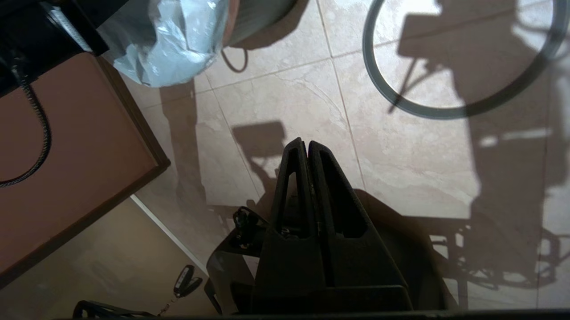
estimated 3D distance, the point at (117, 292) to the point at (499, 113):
1302 millimetres
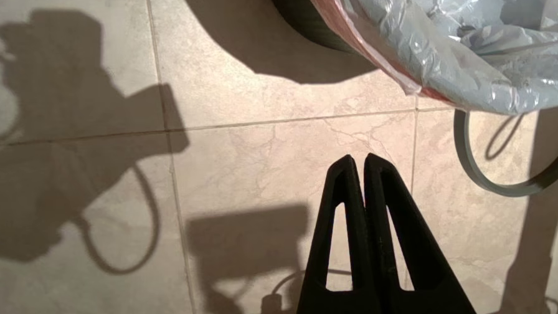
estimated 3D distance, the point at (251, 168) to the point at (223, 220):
70 millimetres
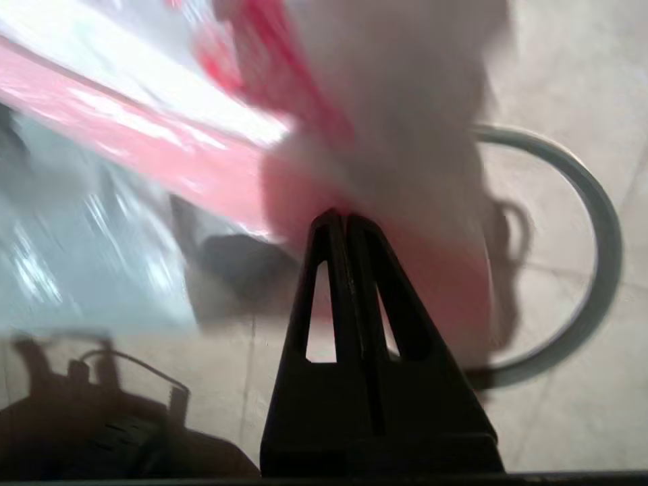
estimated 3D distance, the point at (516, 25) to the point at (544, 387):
335 millimetres
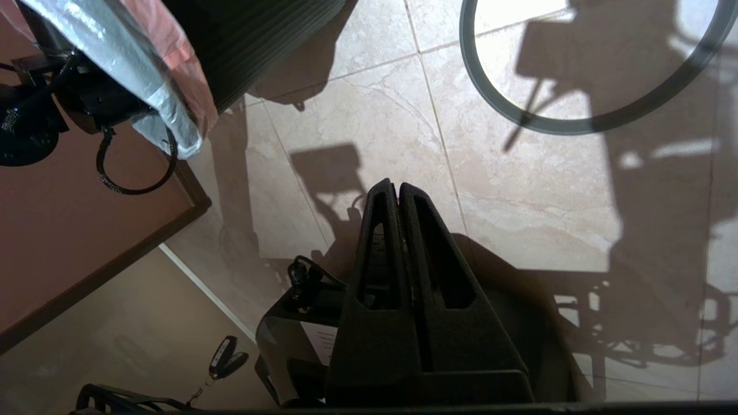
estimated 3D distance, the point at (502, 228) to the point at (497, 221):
14 millimetres
